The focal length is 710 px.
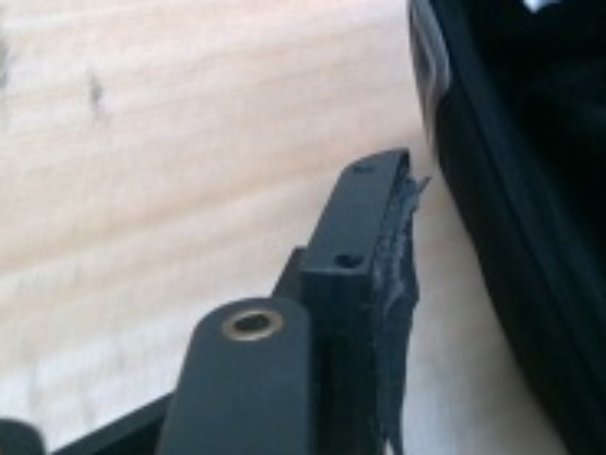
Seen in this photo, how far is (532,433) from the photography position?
5.51 inches

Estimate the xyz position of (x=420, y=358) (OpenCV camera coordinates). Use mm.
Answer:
(25, 28, 150)

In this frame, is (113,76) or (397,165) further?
(113,76)

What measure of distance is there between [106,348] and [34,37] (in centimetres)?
9.2

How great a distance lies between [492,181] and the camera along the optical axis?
0.311ft

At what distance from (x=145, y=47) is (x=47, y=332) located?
0.079m

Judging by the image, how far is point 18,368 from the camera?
0.517ft

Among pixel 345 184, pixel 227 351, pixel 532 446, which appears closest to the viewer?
pixel 227 351

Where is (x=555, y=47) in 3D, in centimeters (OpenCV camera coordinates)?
(5.2, -3.7, 13.8)

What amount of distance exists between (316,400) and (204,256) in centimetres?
10.3

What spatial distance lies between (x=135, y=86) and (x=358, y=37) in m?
0.059

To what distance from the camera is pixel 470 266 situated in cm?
15.9

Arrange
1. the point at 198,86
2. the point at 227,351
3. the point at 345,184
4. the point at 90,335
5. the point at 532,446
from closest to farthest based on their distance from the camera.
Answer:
the point at 227,351 → the point at 345,184 → the point at 532,446 → the point at 90,335 → the point at 198,86

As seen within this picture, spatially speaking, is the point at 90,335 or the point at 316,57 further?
the point at 316,57

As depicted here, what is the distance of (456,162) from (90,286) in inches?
3.68

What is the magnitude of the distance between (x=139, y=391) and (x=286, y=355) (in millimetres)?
93

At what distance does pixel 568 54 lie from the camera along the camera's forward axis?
14.1 cm

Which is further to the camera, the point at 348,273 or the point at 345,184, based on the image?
the point at 345,184

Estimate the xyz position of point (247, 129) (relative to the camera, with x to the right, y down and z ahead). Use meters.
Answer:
(-0.013, -0.025, 0.183)

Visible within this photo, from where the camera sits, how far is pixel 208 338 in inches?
2.82

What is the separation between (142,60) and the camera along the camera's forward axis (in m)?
0.196

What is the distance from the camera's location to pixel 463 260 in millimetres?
160

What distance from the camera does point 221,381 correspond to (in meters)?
0.066
